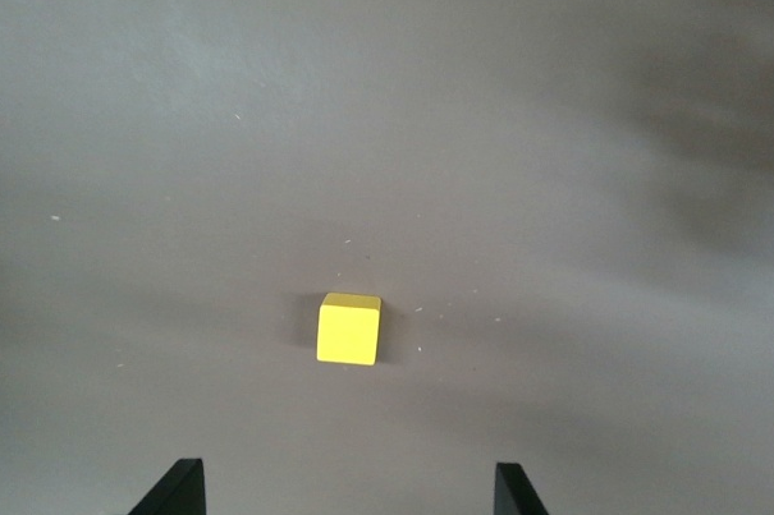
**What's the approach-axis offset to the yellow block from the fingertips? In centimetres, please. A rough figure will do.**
25 cm

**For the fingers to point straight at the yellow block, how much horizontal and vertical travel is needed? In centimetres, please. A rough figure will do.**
left 2 cm, up 1 cm

